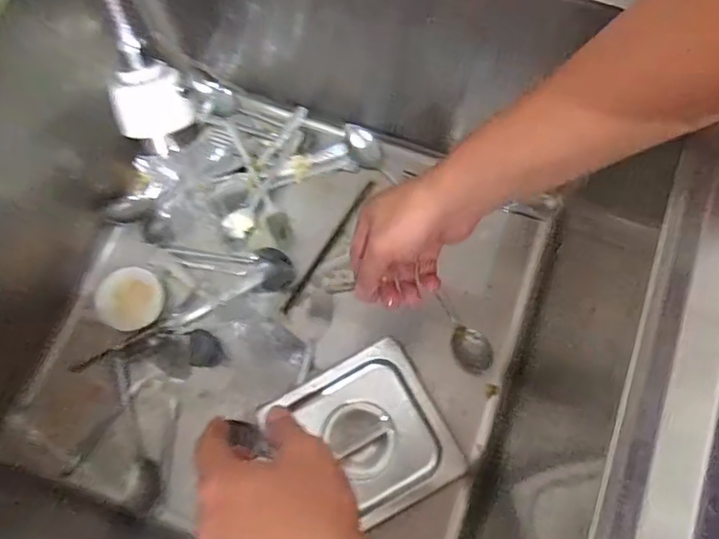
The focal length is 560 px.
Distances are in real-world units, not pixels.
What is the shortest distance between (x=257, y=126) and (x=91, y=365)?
0.344 meters

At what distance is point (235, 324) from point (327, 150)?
23.6 centimetres

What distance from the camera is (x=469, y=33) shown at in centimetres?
48.3

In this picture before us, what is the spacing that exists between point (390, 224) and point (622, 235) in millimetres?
368

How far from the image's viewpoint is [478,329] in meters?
0.641

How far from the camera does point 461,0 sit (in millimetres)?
450

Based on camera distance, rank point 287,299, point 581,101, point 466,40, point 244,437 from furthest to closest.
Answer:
point 287,299
point 244,437
point 466,40
point 581,101

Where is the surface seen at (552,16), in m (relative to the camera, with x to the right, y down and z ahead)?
(0.148, -0.195, 0.430)

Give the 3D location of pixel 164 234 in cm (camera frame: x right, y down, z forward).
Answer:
(-23.1, -4.1, 66.1)

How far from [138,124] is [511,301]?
0.451 m

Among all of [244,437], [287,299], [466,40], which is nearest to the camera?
[466,40]

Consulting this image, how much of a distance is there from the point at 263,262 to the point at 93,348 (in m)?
0.213

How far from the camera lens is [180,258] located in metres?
0.657

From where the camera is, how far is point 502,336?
2.099 ft

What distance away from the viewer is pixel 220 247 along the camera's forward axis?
66.3 cm

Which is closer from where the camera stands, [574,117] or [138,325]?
[574,117]

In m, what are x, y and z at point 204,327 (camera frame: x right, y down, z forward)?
(-0.175, 0.066, 0.632)

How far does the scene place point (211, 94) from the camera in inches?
27.80

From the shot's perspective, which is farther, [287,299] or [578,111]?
[287,299]

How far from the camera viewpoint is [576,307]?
0.656 metres

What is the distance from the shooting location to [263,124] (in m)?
0.704

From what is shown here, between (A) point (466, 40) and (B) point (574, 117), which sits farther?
(A) point (466, 40)

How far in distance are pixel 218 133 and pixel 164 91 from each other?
0.354 m
